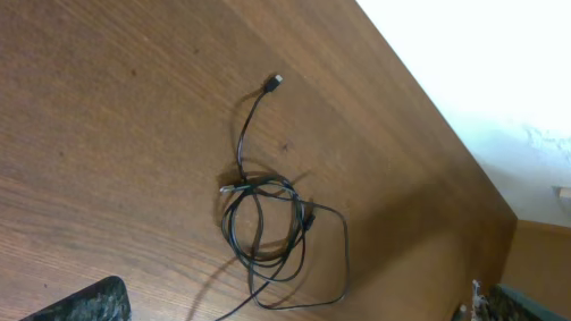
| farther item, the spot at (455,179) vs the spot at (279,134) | The spot at (455,179) |
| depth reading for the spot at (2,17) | 29 cm |
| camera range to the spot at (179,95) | 37 cm |
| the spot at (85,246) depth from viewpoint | 33 cm |
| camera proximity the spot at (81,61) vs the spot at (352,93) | The spot at (81,61) |
